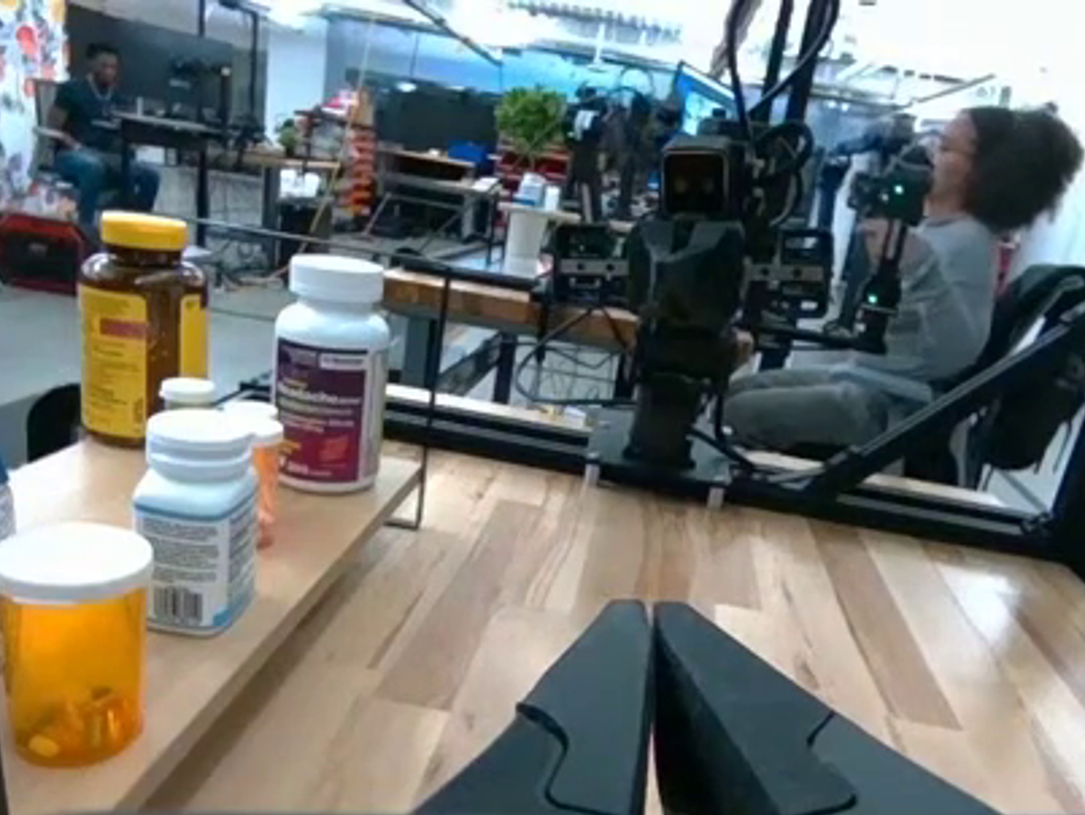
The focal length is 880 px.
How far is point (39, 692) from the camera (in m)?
0.263
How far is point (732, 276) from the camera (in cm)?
62.5
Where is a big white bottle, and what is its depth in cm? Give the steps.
Location: (330, 381)
Edge pixels: (331, 255), (331, 492)
Size in pixels = 492 - 255 = 237 px
Actual size ≈ 13.4 cm
Distance = focal length * actual size / size in pixels = 880 * 13.4 / 237 = 49.8 cm
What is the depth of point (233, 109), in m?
4.437
